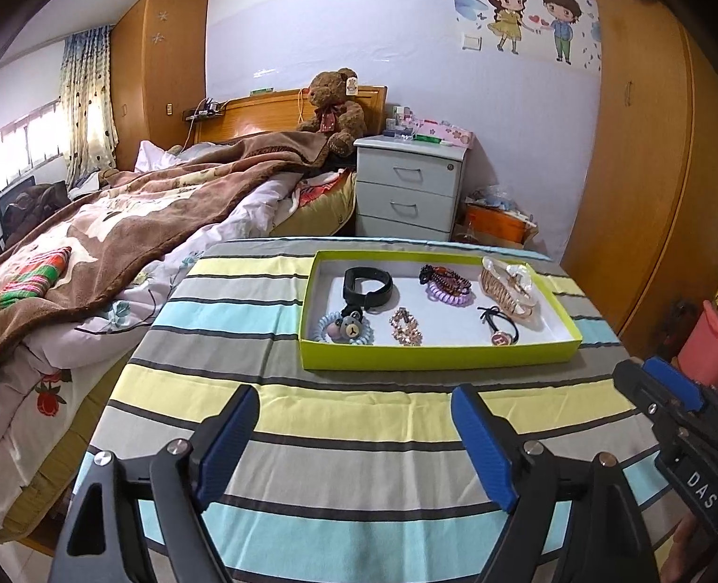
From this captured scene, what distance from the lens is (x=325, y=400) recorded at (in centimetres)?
21.0

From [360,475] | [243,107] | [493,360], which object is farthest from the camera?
[243,107]

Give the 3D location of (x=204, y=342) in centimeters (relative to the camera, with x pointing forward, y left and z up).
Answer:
(25.0, 15.0, -4.8)

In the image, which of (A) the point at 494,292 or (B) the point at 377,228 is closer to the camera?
(A) the point at 494,292

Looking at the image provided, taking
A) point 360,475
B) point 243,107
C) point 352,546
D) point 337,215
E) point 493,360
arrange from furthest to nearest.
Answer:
point 243,107 → point 337,215 → point 493,360 → point 360,475 → point 352,546

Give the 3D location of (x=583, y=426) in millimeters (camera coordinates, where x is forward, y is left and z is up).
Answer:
(180, -204, -117)

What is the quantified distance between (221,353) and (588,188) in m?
1.508

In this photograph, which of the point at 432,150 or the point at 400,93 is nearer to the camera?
the point at 432,150

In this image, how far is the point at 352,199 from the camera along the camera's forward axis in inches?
43.57

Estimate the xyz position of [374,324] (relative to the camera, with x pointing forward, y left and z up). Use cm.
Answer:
(28.0, -1.6, -3.2)

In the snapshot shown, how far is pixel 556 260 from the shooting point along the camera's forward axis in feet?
4.271

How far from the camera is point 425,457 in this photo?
17.3 cm

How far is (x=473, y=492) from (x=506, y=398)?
9.1 cm

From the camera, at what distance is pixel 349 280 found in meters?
0.306

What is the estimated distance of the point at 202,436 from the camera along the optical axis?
0.066 meters

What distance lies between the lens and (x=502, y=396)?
0.214 metres

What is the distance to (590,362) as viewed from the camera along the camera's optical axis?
0.790ft

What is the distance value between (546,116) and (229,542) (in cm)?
165.3

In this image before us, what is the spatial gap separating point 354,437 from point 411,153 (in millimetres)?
970

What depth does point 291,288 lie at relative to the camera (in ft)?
1.067

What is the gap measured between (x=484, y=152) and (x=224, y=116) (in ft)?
5.438

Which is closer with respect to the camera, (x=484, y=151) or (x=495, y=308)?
(x=495, y=308)

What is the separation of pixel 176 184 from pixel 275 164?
530mm
